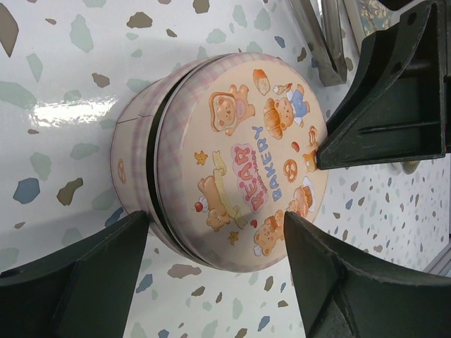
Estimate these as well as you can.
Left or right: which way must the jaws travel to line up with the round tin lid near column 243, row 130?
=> right
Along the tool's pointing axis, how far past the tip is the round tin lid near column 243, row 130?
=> about 35 mm
